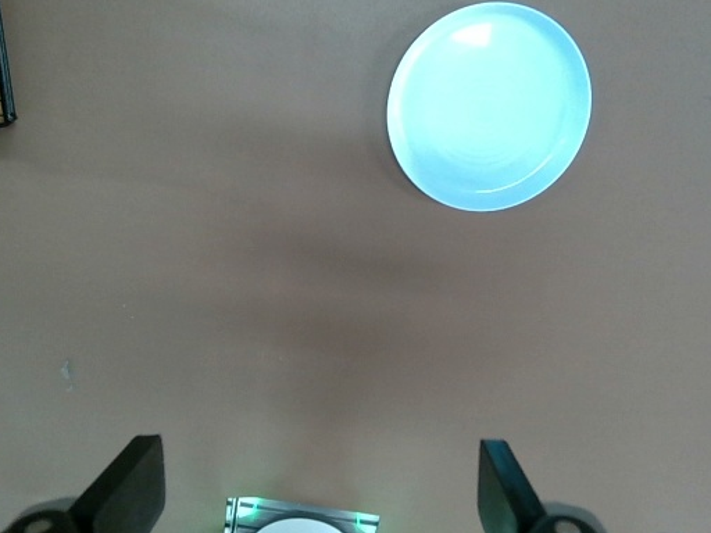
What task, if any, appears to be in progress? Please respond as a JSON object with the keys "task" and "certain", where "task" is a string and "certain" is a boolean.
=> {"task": "possibly a tabletop pick-and-place task, although no object is being grasped", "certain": false}
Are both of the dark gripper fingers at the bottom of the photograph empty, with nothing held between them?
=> Yes, nothing is held.
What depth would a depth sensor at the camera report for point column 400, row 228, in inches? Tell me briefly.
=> Approximately 21.5 inches.
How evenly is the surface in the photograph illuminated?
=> The surface is unevenly illuminated, with soft, darker shadows across its middle.
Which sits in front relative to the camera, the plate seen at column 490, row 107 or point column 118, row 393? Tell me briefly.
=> The plate seen at column 490, row 107.
